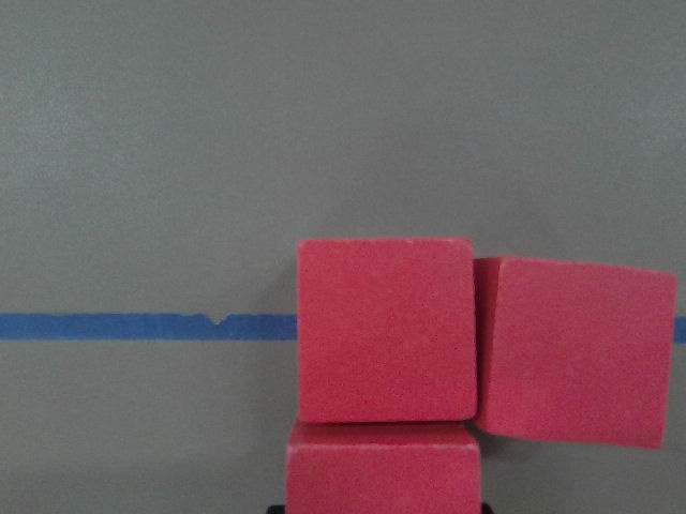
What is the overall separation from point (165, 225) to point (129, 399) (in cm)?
6.7

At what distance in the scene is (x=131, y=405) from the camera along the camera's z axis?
18.5cm

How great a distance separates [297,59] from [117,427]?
0.509 feet

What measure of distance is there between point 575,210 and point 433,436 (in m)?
0.109

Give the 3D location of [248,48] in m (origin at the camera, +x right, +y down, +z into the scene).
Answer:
(-0.037, -0.081, 0.192)

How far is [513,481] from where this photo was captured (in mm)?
187

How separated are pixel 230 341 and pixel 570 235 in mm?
136

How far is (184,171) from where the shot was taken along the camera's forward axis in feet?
0.622

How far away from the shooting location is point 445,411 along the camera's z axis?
136 millimetres

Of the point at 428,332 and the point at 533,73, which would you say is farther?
the point at 533,73

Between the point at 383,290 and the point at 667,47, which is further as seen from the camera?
the point at 667,47

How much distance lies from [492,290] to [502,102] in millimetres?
89

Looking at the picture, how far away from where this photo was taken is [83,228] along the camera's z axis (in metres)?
0.188

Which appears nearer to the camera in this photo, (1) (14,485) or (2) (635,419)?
(2) (635,419)

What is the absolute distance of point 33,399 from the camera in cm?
18.4

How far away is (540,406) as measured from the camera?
13.8 cm

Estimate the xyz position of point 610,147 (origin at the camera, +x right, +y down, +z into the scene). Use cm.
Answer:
(10.4, -4.4, 19.4)

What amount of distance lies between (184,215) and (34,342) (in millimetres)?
73

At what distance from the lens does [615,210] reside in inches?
7.59

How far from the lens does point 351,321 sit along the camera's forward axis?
0.451 ft

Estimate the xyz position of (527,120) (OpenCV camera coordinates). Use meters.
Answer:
(0.072, -0.054, 0.194)
